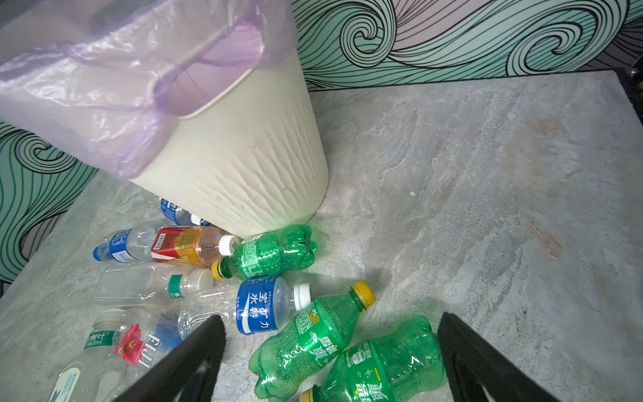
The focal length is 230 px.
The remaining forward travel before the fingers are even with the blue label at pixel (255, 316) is 12.3 cm.
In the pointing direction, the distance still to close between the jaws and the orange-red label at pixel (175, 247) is 22.4 cm.
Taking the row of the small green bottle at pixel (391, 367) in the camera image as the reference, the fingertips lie above it.
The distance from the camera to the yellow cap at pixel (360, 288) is 27.5 cm.
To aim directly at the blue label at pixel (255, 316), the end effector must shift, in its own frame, down.
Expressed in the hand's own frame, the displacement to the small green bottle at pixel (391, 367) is 6.2 cm to the right, 15.2 cm down and 6.6 cm forward.
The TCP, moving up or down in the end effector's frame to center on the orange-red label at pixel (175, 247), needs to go 13.7 cm down.
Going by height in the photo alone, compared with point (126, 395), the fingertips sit higher.
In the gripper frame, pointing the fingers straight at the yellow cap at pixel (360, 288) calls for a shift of 3.9 cm to the right and 12.8 cm down.
